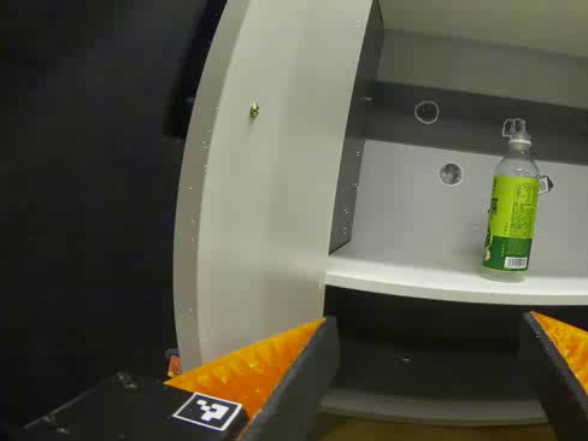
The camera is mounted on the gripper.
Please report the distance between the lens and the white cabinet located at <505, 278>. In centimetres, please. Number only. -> 43.4
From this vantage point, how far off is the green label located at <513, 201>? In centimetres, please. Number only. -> 40.9
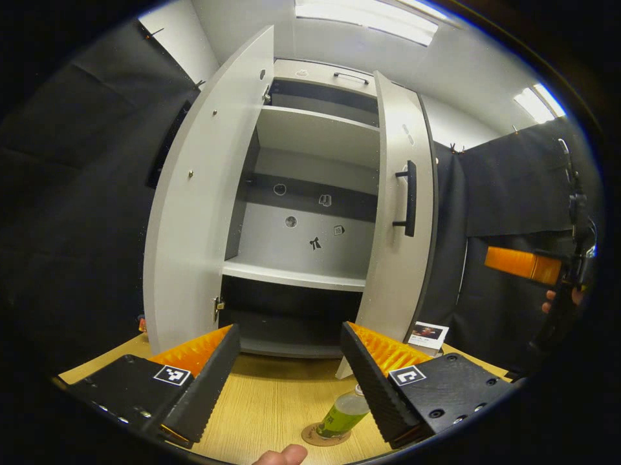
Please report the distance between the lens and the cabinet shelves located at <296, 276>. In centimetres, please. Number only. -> 46.2
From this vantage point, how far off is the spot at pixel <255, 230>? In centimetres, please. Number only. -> 68.6
